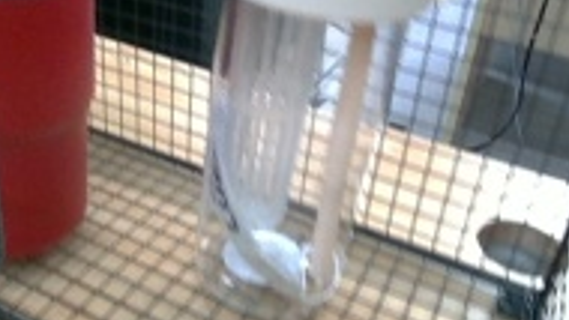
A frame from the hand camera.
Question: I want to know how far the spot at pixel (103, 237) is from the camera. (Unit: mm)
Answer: 343 millimeters

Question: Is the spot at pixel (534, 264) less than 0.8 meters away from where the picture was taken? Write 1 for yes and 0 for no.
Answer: 1

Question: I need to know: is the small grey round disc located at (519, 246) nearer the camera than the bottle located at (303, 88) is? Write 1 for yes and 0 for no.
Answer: 0

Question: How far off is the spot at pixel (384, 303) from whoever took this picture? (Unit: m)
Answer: 0.326 meters

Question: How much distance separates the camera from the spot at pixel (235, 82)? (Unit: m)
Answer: 0.249 meters

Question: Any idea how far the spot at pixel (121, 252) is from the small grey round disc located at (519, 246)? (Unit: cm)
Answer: 21.6 centimeters

